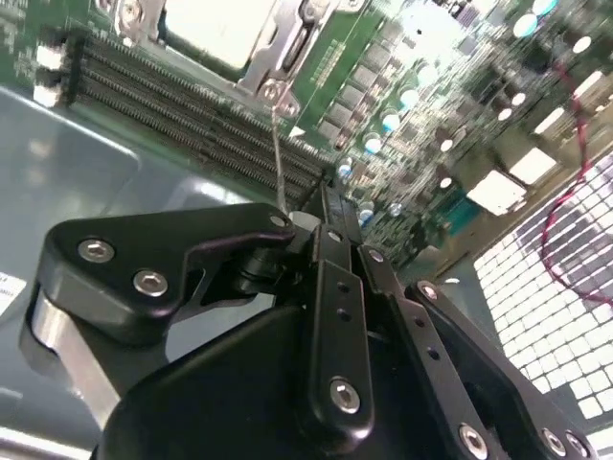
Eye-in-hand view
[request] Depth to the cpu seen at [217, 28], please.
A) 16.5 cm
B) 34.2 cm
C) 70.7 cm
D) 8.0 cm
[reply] A
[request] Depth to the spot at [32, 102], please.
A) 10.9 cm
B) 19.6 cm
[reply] B
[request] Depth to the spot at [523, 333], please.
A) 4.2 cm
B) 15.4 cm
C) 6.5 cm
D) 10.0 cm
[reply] B
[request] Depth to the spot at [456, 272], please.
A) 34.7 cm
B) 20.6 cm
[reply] B
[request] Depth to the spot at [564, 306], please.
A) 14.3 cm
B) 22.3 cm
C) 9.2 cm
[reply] A
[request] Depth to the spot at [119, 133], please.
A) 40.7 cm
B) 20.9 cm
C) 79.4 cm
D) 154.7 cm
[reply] B
